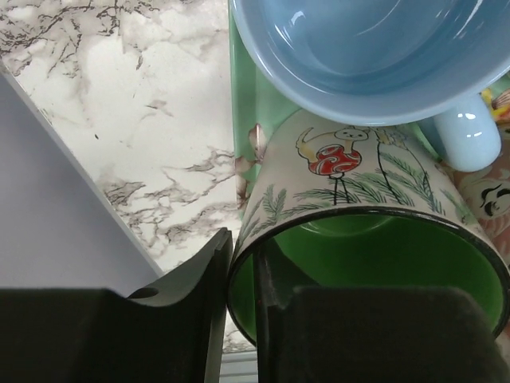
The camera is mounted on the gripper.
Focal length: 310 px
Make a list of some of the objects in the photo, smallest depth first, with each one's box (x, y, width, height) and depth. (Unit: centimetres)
1. light blue mug: [231, 0, 279, 172], 9.9 cm
2. green tray: [229, 9, 210, 206], 19.3 cm
3. gray flat panel: [0, 73, 162, 222], 25.4 cm

